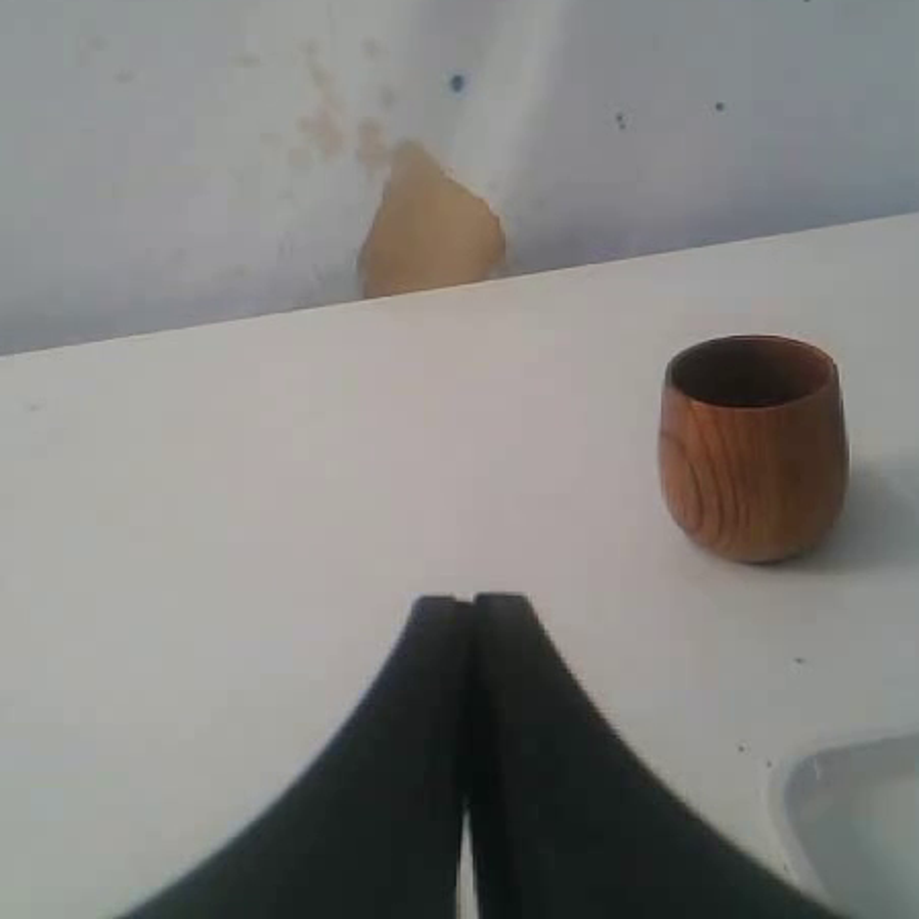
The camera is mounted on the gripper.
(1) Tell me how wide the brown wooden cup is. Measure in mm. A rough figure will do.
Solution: 72
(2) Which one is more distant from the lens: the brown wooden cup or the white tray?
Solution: brown wooden cup
